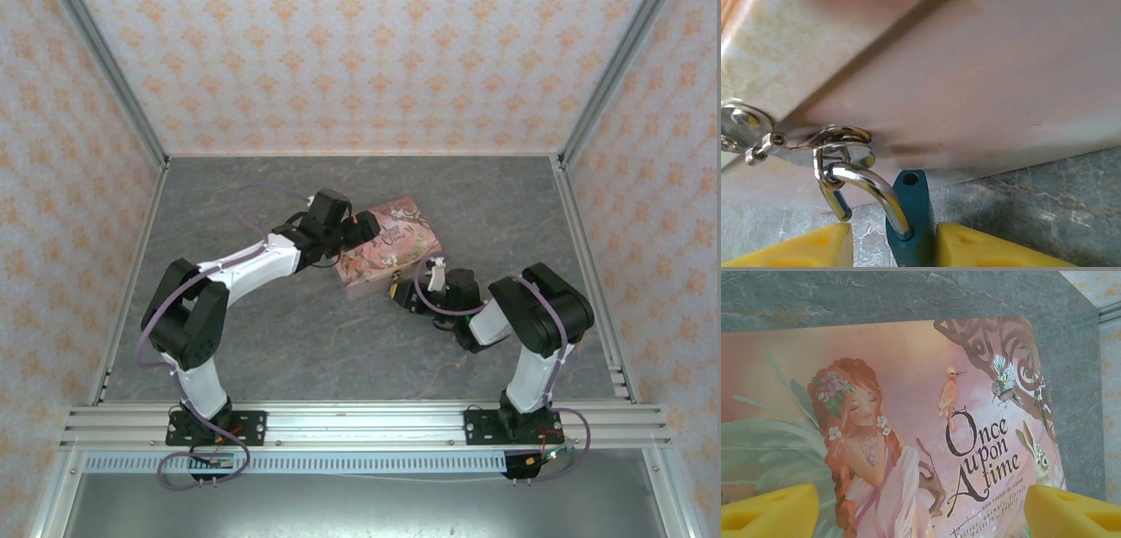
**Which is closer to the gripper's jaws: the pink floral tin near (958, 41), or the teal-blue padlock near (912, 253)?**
teal-blue padlock

